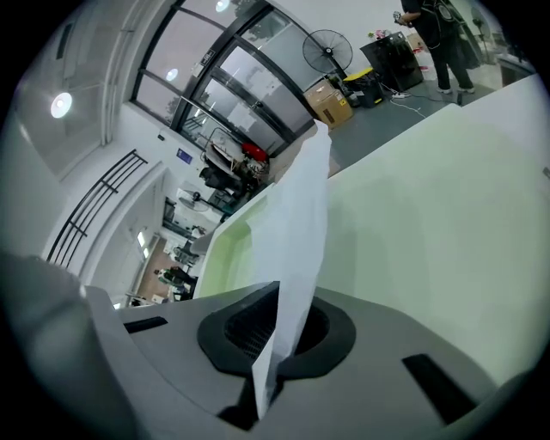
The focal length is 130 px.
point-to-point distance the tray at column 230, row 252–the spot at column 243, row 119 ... 3114 millimetres
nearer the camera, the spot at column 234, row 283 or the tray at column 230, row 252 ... the spot at column 234, row 283
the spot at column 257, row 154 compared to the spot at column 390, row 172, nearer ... the spot at column 390, row 172
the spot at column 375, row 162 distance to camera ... 145 millimetres
